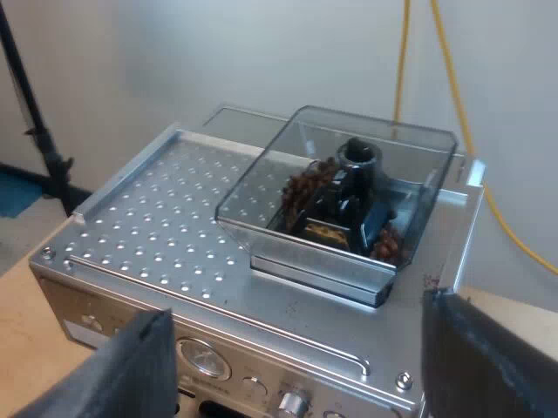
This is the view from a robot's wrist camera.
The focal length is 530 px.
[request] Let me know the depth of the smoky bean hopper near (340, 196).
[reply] roughly 38.3 centimetres
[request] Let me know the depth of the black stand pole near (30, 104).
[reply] roughly 125.5 centimetres
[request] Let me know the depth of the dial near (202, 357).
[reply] roughly 38.9 centimetres
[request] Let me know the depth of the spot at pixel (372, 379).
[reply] roughly 32.5 centimetres
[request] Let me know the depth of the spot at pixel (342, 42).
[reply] roughly 116.3 centimetres
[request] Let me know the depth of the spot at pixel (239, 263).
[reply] roughly 40.6 centimetres
